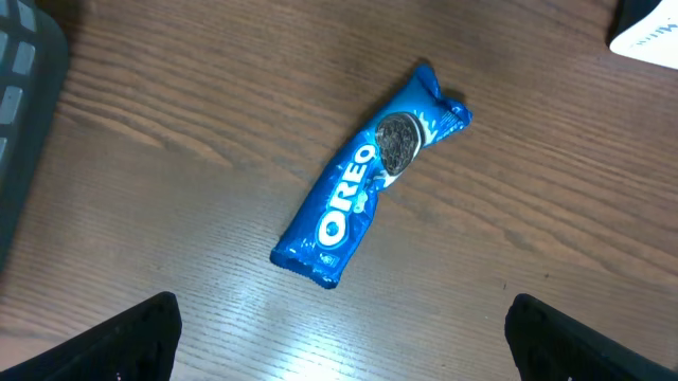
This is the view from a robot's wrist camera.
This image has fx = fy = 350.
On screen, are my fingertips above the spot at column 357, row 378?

yes

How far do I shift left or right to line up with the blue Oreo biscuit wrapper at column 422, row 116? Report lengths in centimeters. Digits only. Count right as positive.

6.1

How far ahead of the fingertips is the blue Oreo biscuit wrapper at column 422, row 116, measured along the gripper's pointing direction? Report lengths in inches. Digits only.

7.4

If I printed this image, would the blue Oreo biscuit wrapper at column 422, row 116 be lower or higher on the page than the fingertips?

higher

